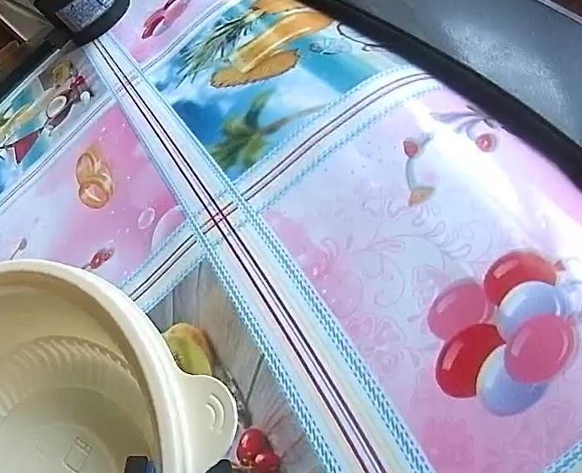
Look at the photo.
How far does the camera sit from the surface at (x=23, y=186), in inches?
about 11.3 inches
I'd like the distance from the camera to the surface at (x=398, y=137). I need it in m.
about 0.178 meters
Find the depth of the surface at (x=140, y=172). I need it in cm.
about 23.3 centimeters
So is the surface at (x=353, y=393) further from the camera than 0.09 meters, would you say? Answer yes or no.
yes
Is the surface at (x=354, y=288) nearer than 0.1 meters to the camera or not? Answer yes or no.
no
